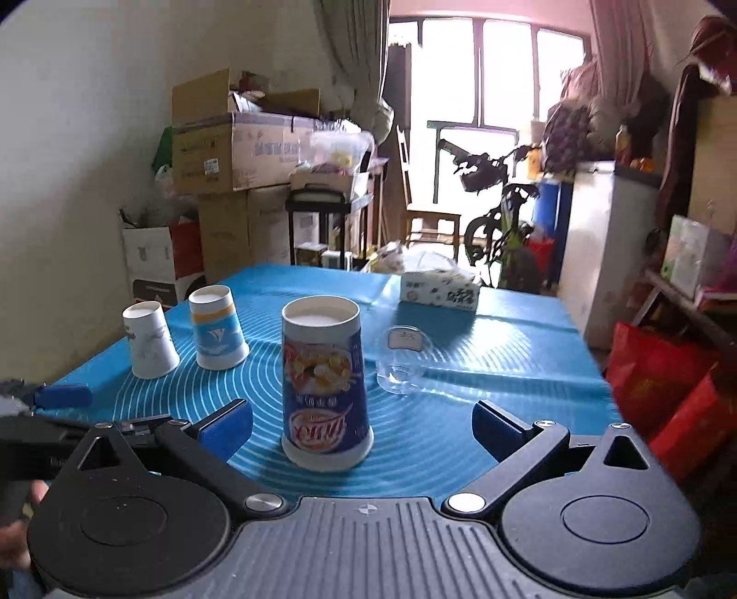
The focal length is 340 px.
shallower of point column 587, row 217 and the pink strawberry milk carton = No pink strawberry milk carton in view.
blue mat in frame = Yes.
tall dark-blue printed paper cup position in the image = column 324, row 382
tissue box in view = Yes.
